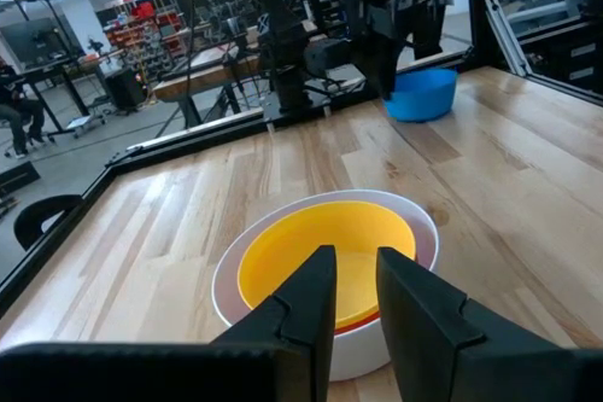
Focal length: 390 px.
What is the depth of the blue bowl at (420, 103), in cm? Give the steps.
Actual size ~ 9.0 cm
Edges: (391, 95), (454, 95)
Size in pixels = 454 - 391 = 63 px
Depth = focal length * actual size / size in pixels = 390 * 9.0 / 63 = 55.7 cm
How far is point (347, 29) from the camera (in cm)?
50.9
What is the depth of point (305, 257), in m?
0.317
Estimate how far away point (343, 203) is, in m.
0.302
